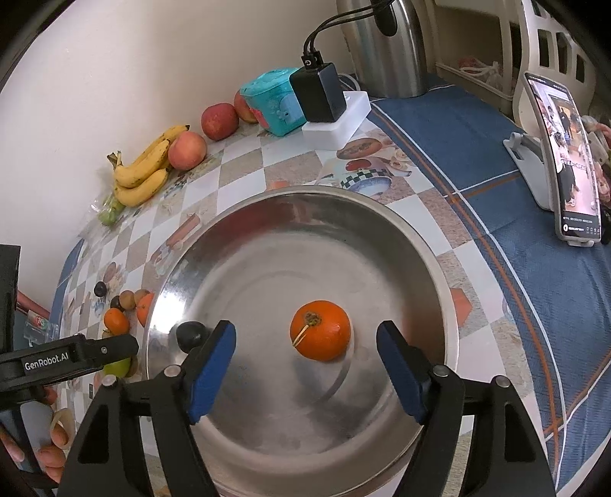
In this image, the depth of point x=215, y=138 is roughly 0.371 meters.
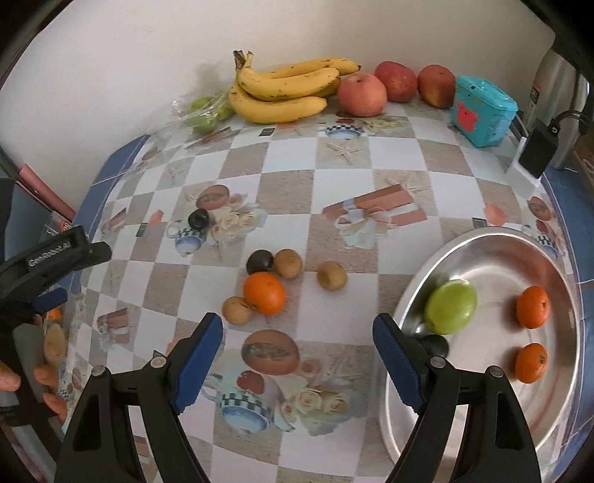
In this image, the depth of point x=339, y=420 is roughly 0.147 meters.
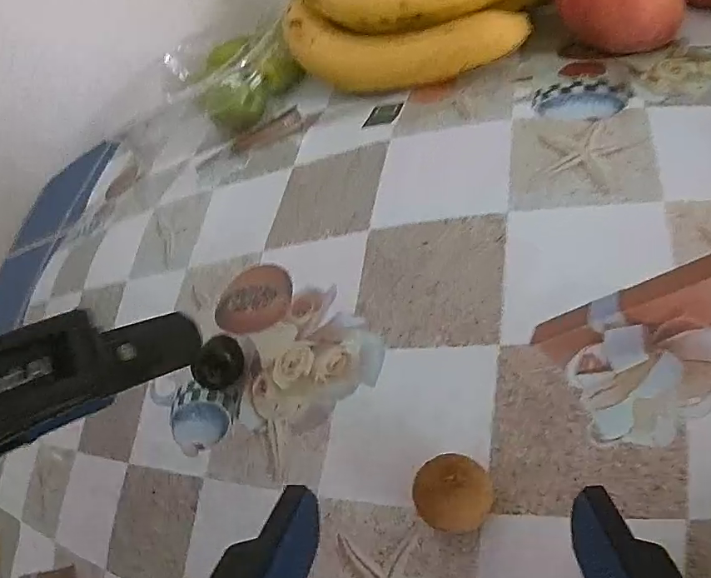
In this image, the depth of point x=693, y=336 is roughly 0.145 meters.
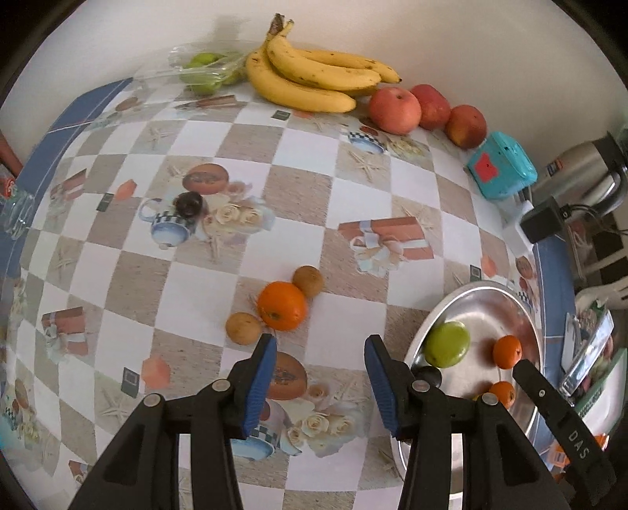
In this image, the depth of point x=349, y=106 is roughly 0.260 meters.
